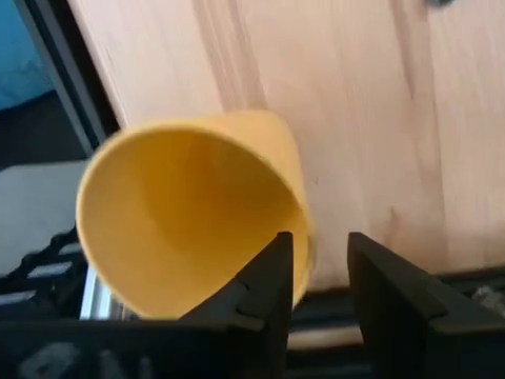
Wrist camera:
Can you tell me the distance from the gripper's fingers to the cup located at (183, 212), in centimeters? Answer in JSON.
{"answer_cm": 7.5}

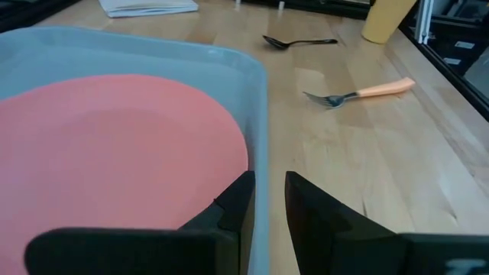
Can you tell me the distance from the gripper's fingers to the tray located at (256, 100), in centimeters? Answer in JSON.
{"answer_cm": 18.8}

